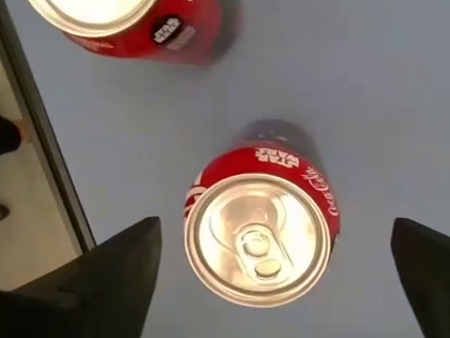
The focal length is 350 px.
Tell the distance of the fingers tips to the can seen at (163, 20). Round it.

about 3 inches

